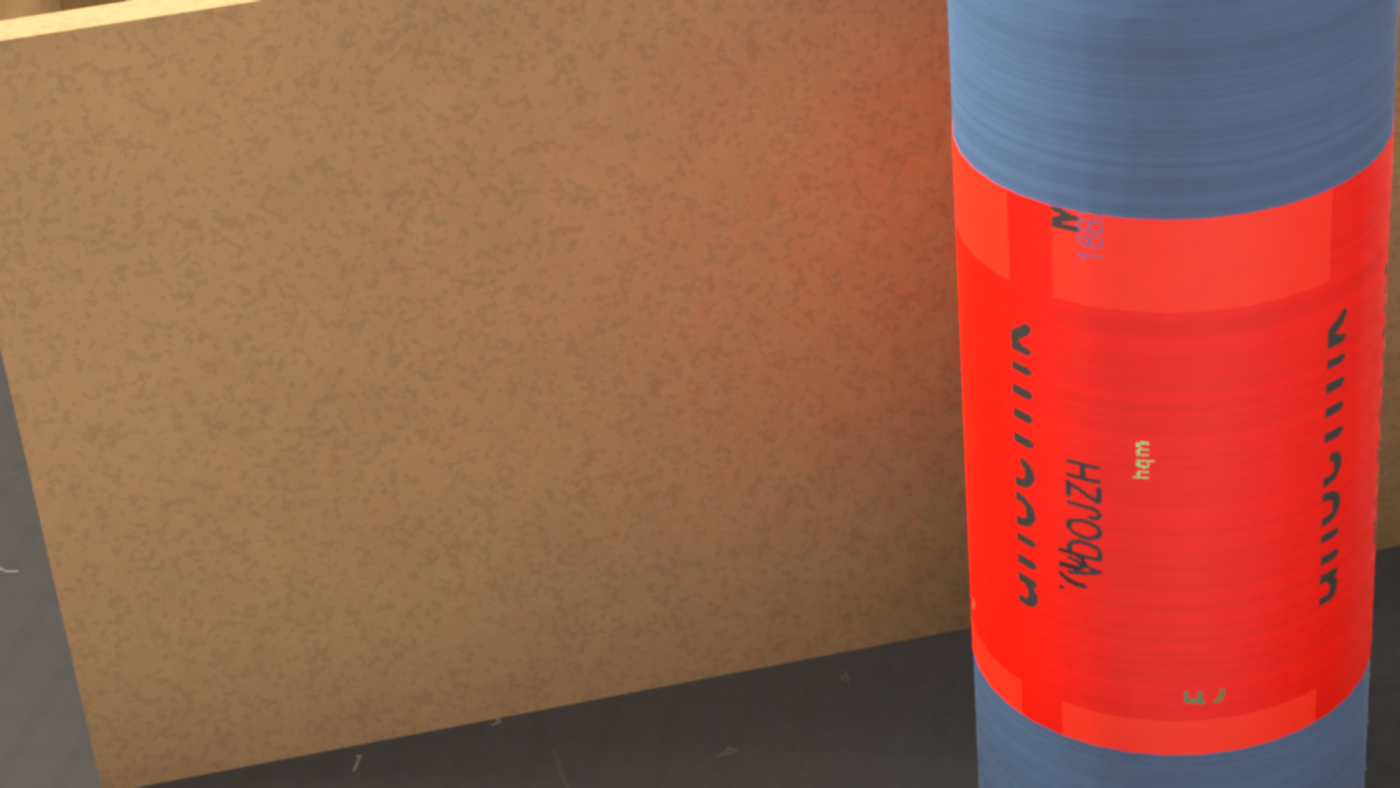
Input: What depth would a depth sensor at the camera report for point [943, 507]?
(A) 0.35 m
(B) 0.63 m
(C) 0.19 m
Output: B
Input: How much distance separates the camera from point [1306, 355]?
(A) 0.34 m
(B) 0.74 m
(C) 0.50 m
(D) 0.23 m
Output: C
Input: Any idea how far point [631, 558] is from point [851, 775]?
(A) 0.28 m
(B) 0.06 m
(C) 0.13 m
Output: B
